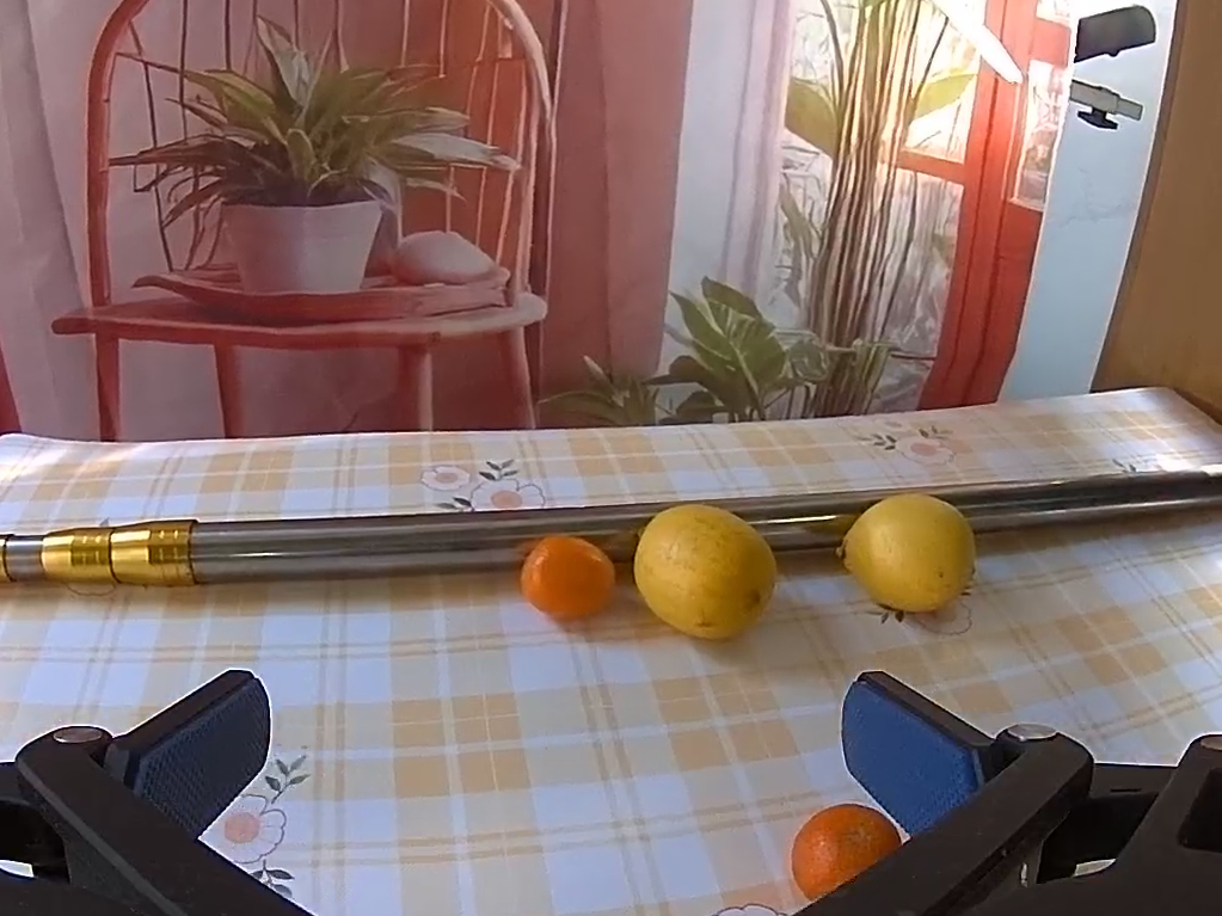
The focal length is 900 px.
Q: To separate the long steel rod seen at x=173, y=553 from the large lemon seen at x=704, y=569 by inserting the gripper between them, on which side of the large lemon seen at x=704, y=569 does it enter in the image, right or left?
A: left
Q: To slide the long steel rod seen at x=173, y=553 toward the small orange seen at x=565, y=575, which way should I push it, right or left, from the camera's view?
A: right
